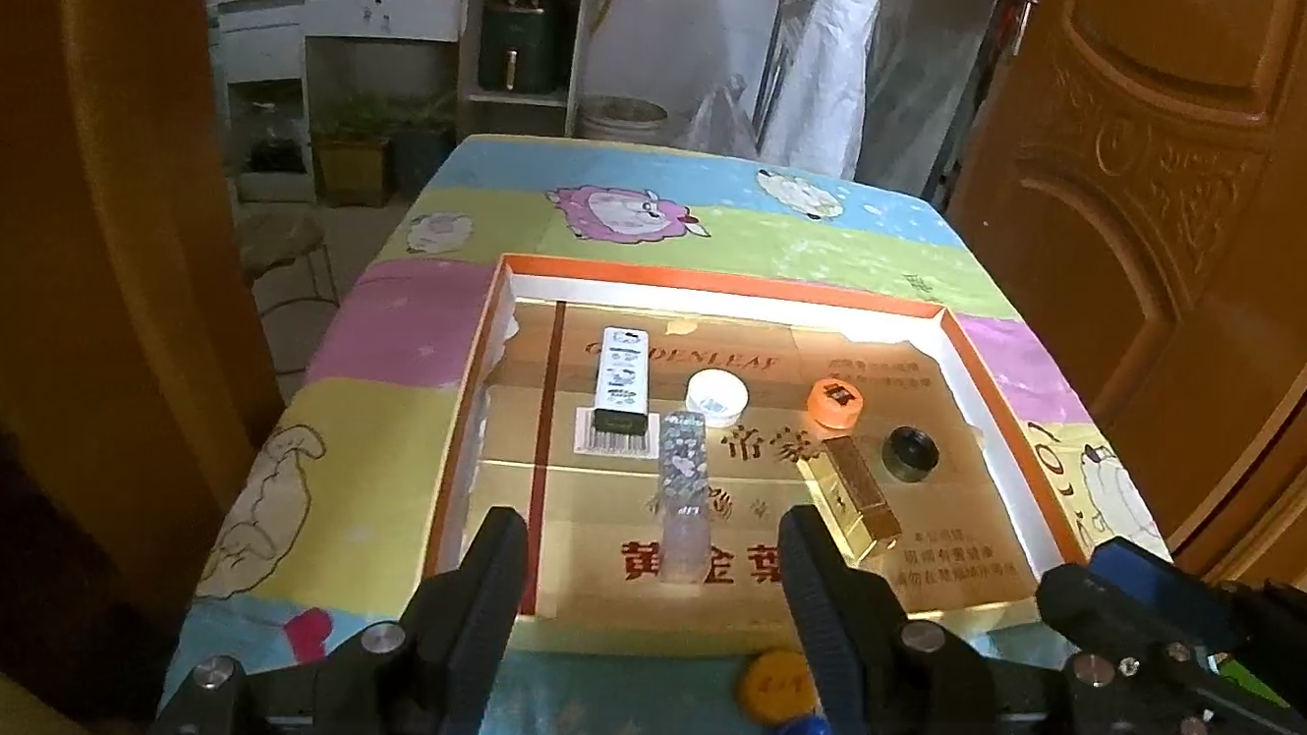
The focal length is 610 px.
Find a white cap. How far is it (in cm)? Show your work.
Position in the image: (715, 392)
Edge pixels: (694, 374), (739, 417)
Apparent span = sqrt((739 - 694)**2 + (417 - 374)**2) = 62 px
Real span ~ 3.1 cm
Distance from the camera = focal length * real span / apparent span = 610 * 3.1 / 62 = 30.5 cm
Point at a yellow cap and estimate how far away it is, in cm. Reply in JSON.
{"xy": [775, 690], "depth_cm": 19.4}
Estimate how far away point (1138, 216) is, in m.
0.58
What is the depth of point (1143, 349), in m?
0.56
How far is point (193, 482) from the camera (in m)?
0.20
